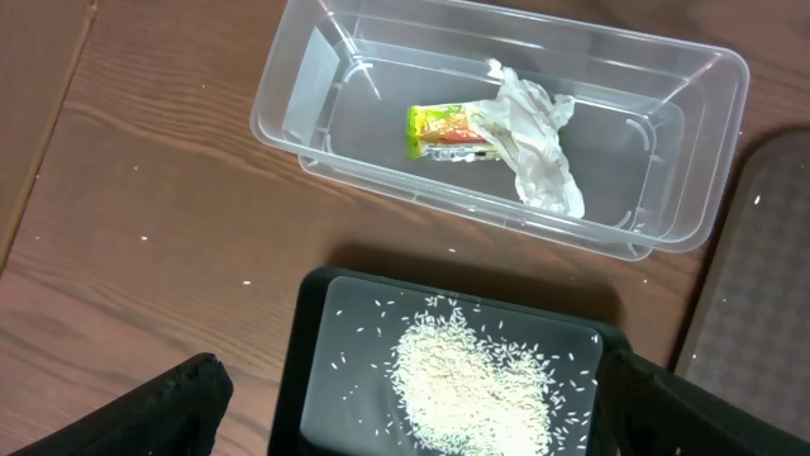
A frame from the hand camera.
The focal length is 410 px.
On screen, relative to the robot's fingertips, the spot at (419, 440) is lower.
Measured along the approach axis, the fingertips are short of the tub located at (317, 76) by 319mm.
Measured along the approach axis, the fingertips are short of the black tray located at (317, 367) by 217mm.
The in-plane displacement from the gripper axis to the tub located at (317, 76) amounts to 82mm left and 33mm up.
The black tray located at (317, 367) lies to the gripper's left.
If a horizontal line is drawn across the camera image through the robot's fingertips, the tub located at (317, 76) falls above it.
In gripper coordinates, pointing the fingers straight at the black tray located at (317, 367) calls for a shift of 85mm left and 214mm down.
